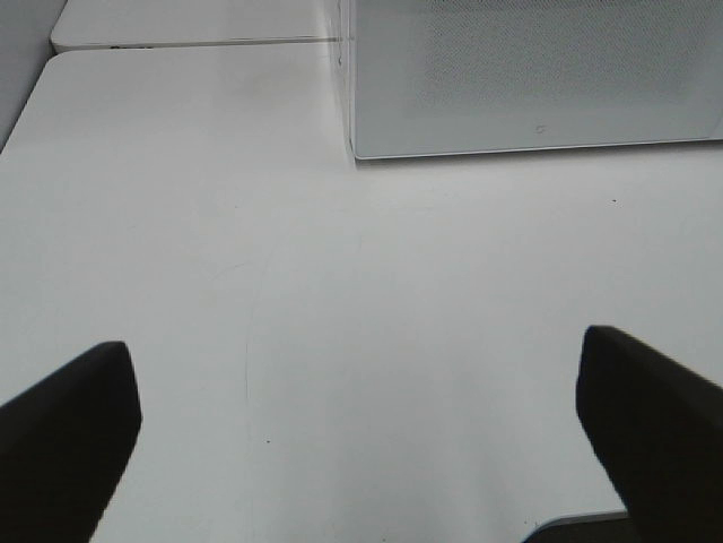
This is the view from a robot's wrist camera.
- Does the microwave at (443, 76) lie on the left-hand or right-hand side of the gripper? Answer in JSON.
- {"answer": "right"}
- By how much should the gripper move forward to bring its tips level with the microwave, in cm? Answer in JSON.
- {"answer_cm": 38.8}
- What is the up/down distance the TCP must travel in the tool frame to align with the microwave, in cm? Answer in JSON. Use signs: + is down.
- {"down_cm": -3.9}
